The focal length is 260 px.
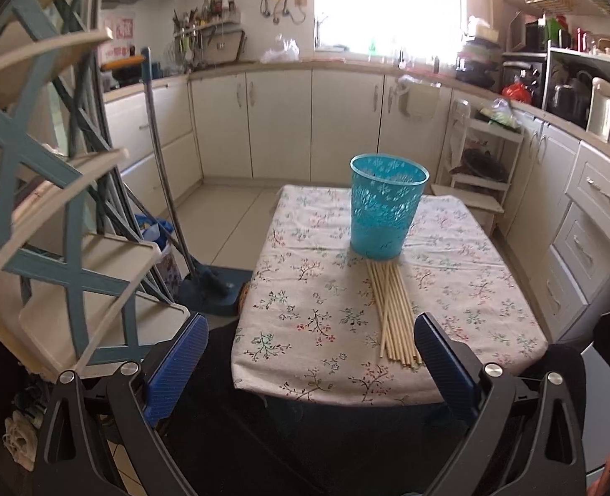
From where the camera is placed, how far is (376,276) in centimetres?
41.7

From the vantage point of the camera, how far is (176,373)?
0.076 metres

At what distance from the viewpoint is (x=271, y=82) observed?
1161 mm

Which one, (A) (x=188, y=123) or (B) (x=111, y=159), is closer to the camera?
(B) (x=111, y=159)

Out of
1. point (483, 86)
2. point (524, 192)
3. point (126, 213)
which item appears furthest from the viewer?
point (483, 86)

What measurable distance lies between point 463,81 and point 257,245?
1.668 m

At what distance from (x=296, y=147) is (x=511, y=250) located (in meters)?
1.313

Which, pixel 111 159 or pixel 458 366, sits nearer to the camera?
pixel 458 366

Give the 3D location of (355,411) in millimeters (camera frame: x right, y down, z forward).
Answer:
(137, 450, 596)

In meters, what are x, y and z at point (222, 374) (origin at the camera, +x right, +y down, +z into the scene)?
(-0.105, 0.161, 0.288)

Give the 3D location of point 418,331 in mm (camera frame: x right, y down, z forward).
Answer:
(51, 38, 104)

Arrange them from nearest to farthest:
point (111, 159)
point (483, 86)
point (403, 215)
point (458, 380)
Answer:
1. point (458, 380)
2. point (111, 159)
3. point (403, 215)
4. point (483, 86)

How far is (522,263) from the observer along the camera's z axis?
0.897 meters

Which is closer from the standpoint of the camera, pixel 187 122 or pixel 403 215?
pixel 403 215

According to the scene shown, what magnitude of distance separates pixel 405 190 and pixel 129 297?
0.428 meters

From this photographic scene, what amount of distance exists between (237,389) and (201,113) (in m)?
1.549

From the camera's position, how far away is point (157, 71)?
385mm

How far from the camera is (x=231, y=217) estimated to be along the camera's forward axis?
135.5 centimetres

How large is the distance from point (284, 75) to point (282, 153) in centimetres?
46.1

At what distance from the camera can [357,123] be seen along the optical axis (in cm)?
122.9

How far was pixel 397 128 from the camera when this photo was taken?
1.191 m

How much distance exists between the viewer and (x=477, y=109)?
928 mm

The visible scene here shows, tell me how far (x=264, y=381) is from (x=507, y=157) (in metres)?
1.491
